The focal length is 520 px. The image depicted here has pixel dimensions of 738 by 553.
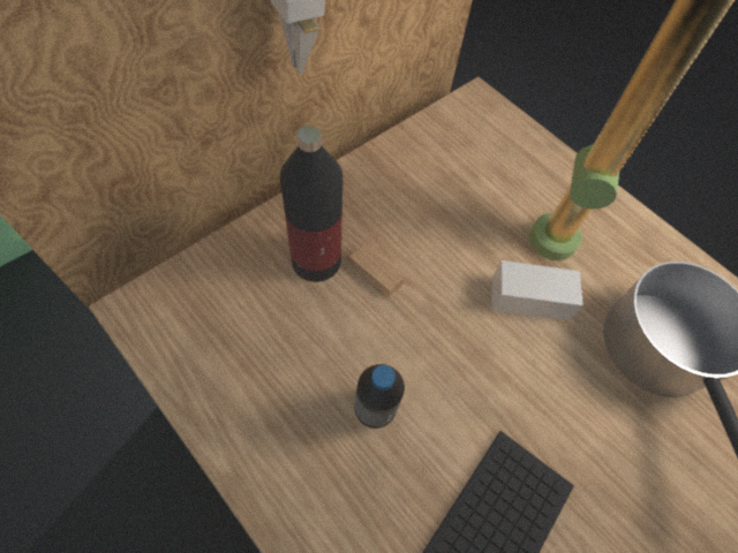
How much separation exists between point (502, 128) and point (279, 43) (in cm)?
52.3

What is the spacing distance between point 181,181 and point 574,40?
2233 mm

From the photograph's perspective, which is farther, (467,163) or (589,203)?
(467,163)

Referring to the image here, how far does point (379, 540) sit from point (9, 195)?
691mm

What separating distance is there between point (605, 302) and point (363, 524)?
56.9cm

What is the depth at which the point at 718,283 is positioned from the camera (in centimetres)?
83.7

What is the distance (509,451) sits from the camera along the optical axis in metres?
0.768

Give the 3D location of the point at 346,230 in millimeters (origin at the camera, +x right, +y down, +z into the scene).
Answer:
(-42, -85, 967)

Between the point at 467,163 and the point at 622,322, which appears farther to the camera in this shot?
the point at 467,163

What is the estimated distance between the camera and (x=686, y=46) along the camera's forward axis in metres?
0.583

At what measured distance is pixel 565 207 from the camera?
0.871 m

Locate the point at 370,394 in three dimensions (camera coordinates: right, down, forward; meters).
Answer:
(0.002, 0.158, 0.694)

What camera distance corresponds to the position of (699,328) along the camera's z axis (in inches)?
35.61

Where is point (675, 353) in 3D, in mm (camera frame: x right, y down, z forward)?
(534, 134, 878)

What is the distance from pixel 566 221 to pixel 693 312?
0.290 metres

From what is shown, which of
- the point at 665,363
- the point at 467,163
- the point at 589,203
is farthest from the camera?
the point at 467,163

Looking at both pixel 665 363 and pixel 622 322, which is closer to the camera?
pixel 665 363

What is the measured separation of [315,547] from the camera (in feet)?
2.324

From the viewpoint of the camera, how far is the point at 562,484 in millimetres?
749

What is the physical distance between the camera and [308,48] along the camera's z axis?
0.776 m

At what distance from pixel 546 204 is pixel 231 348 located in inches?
26.05

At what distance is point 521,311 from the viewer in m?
0.893

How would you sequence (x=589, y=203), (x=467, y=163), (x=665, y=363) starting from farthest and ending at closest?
(x=467, y=163), (x=589, y=203), (x=665, y=363)
